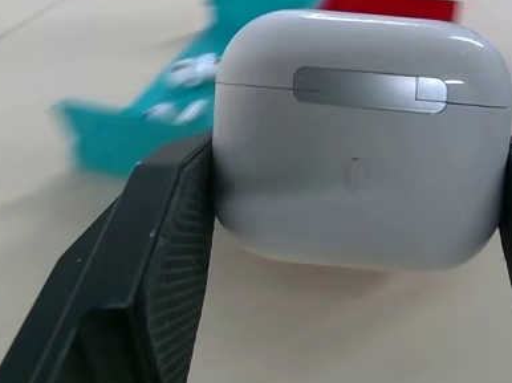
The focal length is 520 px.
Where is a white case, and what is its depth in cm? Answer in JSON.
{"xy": [362, 127], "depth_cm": 9.0}
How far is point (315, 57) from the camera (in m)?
0.090
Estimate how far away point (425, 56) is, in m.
0.090
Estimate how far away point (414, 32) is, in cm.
9.1
